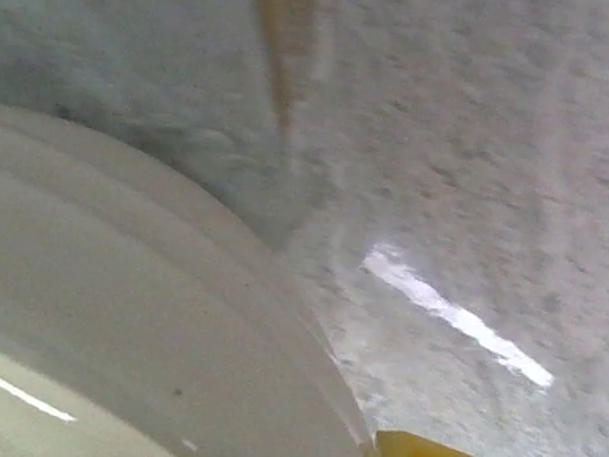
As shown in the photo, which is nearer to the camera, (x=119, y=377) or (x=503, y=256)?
(x=119, y=377)

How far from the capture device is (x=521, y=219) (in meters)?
0.10

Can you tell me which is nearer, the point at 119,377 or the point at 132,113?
the point at 119,377

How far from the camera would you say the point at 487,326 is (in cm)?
12.0

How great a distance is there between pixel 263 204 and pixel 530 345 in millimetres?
60

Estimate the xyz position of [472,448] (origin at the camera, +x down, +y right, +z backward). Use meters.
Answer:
(0.051, 0.039, -0.140)

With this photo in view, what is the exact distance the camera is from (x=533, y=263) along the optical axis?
11.0 cm

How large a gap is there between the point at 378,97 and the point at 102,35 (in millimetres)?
44

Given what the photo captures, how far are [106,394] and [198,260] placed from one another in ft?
0.06

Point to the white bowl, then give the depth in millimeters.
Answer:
(71, 312), 54 millimeters

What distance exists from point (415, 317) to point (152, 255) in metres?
0.07

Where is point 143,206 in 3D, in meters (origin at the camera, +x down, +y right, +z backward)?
(-0.002, -0.017, -0.068)

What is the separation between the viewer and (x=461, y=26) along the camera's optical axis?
0.09m

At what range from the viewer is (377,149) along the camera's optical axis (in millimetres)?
102

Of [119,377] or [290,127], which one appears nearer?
[119,377]

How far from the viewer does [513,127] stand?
0.317 ft

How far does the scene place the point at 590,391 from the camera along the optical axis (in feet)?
0.41

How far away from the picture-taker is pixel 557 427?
5.24 inches
